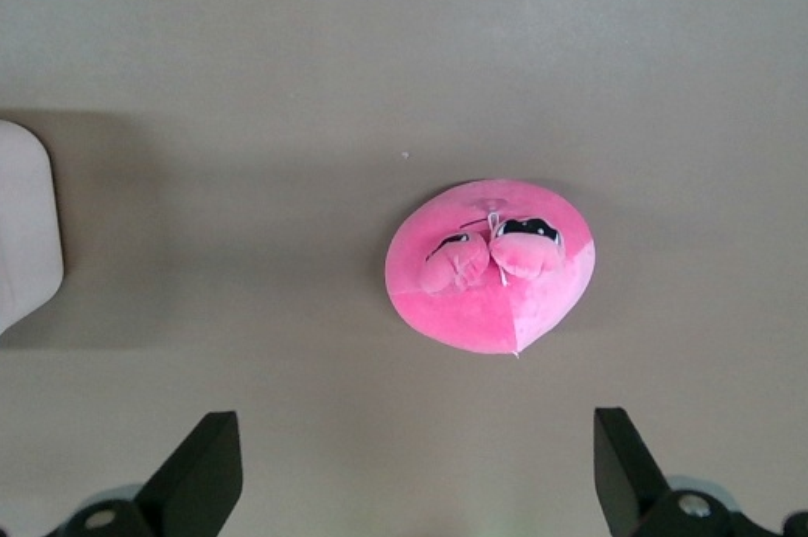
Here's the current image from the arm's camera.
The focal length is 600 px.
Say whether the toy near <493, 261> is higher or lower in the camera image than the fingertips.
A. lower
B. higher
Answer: B
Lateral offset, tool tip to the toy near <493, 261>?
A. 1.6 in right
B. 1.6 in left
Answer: A
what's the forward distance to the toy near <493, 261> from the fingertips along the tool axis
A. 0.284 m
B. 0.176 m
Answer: A
